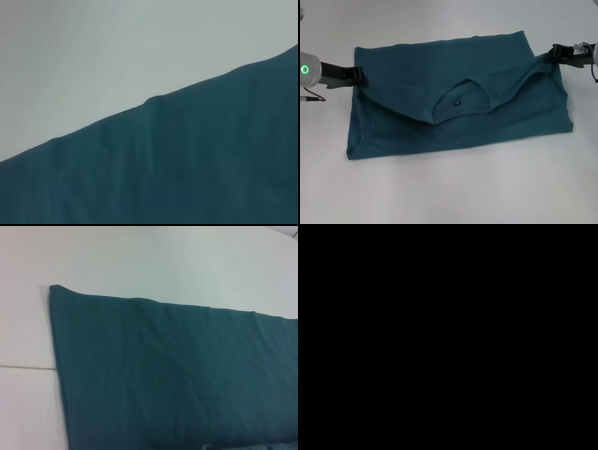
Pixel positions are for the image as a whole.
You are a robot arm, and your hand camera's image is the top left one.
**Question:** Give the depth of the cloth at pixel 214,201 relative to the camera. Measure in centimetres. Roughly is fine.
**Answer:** 38

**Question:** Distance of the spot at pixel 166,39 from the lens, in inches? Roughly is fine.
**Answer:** 21

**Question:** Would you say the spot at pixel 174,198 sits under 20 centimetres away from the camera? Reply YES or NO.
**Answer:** NO

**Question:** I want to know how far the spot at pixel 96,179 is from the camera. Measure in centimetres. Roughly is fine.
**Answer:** 45

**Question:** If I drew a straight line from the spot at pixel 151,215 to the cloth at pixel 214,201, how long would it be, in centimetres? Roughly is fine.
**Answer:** 5

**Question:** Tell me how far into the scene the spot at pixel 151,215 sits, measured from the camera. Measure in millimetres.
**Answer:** 402

